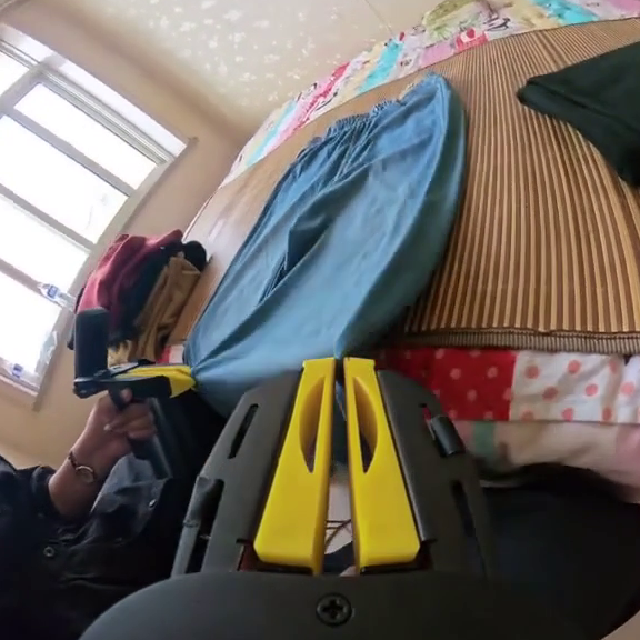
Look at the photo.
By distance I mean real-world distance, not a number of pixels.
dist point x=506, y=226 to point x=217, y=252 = 73.3 centimeters.
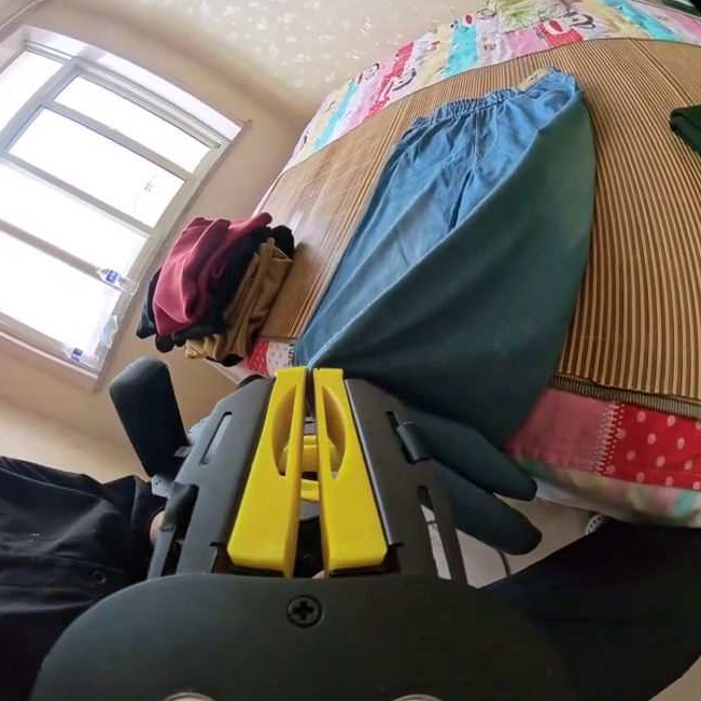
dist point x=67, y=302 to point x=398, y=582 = 192.3 centimeters.
